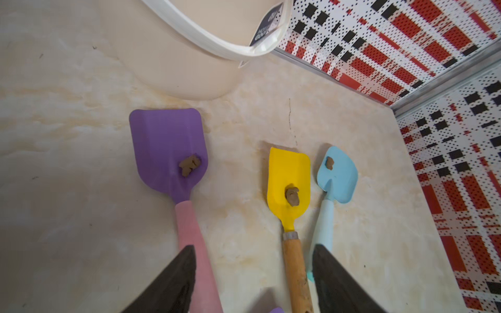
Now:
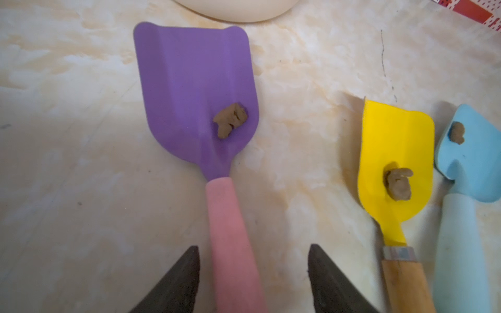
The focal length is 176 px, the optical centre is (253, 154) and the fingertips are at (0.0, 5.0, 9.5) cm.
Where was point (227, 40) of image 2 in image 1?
[187, 117]
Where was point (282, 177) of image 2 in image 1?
[223, 197]
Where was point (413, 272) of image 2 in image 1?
[294, 244]
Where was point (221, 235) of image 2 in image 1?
[185, 234]
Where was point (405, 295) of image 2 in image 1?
[290, 257]
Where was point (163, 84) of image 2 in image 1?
[146, 146]
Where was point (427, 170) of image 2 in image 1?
[307, 187]
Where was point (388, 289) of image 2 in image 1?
[284, 257]
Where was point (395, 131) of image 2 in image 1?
[290, 165]
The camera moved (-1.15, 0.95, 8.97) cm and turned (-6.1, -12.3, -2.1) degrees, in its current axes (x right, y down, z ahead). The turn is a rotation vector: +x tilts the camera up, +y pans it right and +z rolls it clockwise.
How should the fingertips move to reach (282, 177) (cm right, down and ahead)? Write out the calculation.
Match in image 1: (223, 197)
Lens distortion: small
With the camera's turn undone = (223, 197) rotated by (6.1, 12.3, 2.1) degrees = (260, 177)
Shift in x = 260 − 282 = -22 px
Pixels from centre = 260 − 253 = 7 px
Depth = (focal length × move right − pixels from centre × move ahead) ÷ shift = (176 × (-1.15) − 7 × 8.97) ÷ (-22) = (-202.4 − 62.79) ÷ (-22) = -265.19 ÷ (-22) = 12.1 cm
Right of the camera ≈ 2.0 cm
Down from the camera ≈ 1.4 cm
From the fingertips = (right, down, depth) − fingertips = (2.0, 1.4, 12.1) − (0.0, 5.0, 9.5) = (2.0, -3.6, 2.6) cm
Would the fingertips close on that exact spot? no
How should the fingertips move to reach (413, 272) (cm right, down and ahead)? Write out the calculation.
Match in image 1: (294, 244)
Lens distortion: small
With the camera's turn undone = (294, 244) rotated by (6.1, 12.3, 2.1) degrees = (330, 229)
Shift in x = 330 − 413 = -83 px
Pixels from centre = 330 − 253 = 77 px
Depth = (focal length × move right − pixels from centre × move ahead) ÷ shift = (176 × (-1.15) − 77 × 8.97) ÷ (-83) = (-202.4 − 690.69) ÷ (-83) = -893.09 ÷ (-83) = 10.8 cm
Right of the camera ≈ 9.8 cm
Down from the camera ≈ 6.8 cm
From the fingertips = (right, down, depth) − fingertips = (9.8, 6.8, 10.8) − (0.0, 5.0, 9.5) = (9.8, 1.8, 1.3) cm
Would the fingertips close on that exact spot? no
